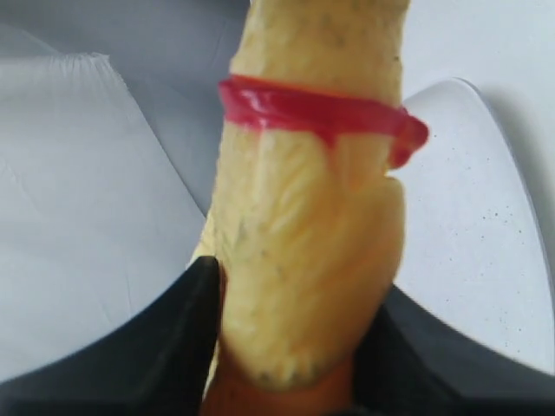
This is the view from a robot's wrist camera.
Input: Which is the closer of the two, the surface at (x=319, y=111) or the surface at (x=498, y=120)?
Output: The surface at (x=319, y=111).
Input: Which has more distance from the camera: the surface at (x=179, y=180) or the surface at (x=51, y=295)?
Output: The surface at (x=179, y=180).
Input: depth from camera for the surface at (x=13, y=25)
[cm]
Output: Approx. 73.0 cm.
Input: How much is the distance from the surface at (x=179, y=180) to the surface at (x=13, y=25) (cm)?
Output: Approx. 37.9 cm.
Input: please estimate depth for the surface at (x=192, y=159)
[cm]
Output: Approx. 82.0 cm.
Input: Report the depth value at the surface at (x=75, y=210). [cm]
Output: Approx. 72.2 cm.
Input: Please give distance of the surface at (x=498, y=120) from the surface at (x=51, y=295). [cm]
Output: Approx. 67.9 cm.
